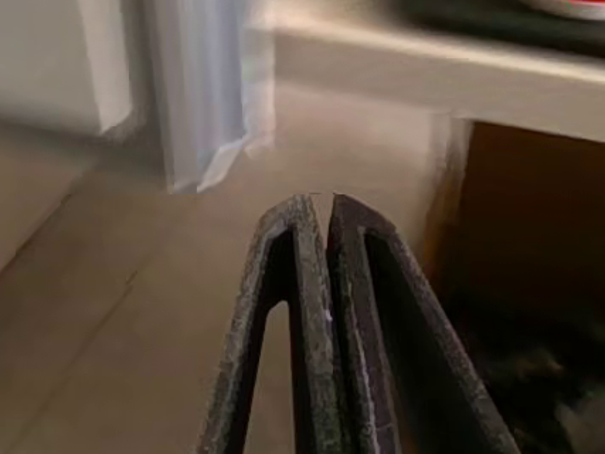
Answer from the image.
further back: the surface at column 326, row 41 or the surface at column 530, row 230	surface at column 530, row 230
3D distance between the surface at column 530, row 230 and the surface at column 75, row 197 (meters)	0.84
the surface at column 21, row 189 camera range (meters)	1.42
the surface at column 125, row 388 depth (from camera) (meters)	1.39
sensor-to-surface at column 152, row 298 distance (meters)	1.53
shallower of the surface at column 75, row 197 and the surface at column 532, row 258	surface at column 532, row 258
